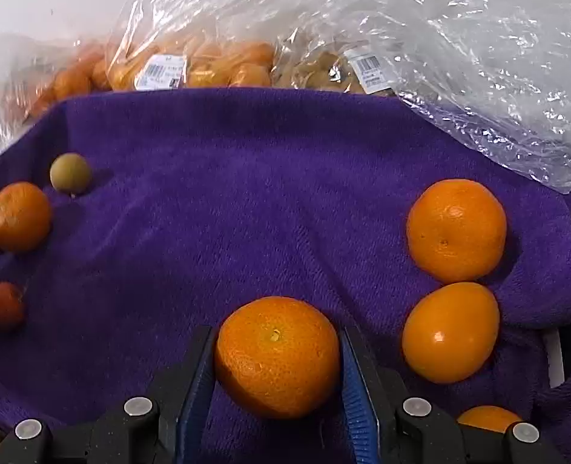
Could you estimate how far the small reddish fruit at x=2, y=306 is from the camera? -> 135 millimetres
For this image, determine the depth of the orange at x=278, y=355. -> 100 millimetres
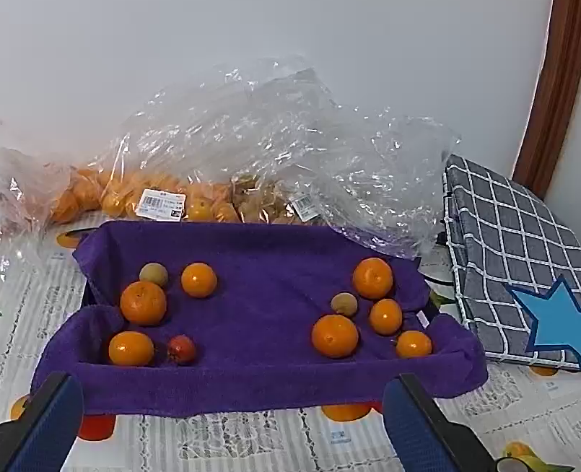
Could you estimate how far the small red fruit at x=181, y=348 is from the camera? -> 341 millimetres
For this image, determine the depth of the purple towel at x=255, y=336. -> 394 millimetres
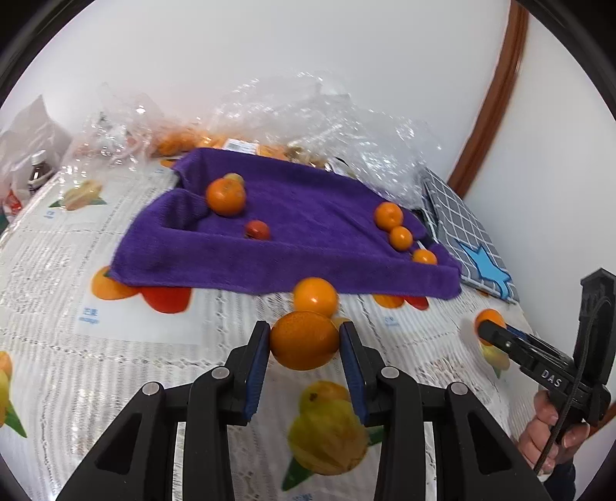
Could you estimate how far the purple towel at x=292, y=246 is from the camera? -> 175 millimetres
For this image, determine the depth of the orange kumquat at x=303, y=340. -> 109 millimetres
